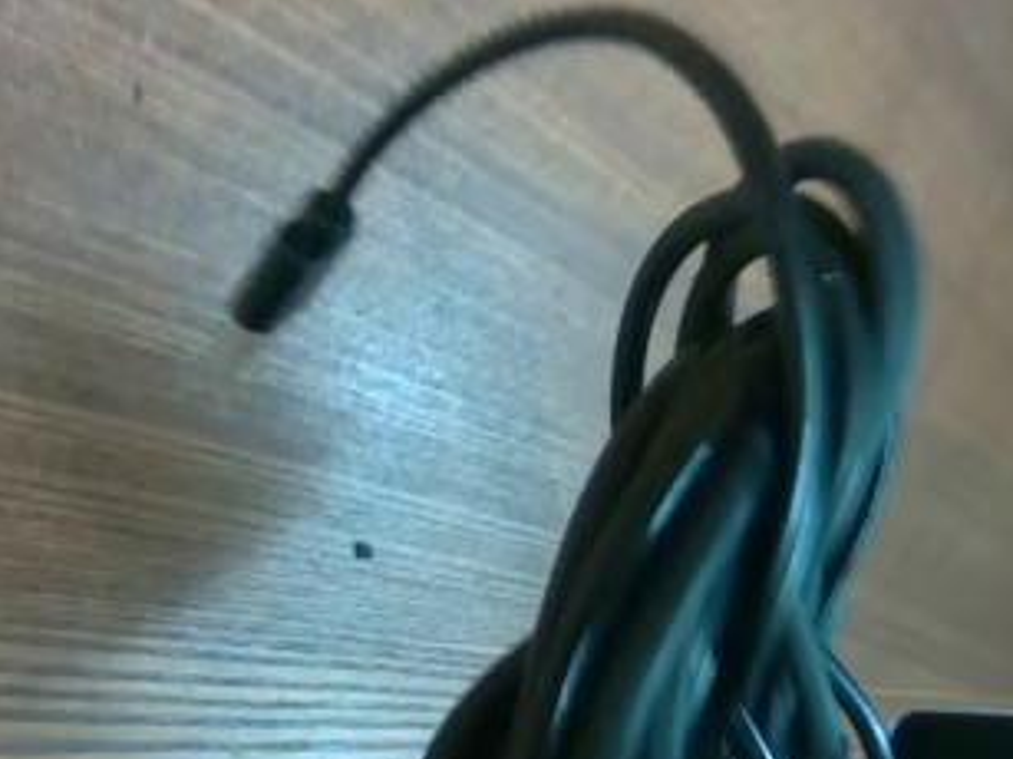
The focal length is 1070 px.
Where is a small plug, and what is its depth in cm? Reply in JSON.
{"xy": [315, 232], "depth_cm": 21.6}
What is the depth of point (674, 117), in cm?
27.7
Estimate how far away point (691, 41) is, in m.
0.26
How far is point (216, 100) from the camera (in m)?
0.19
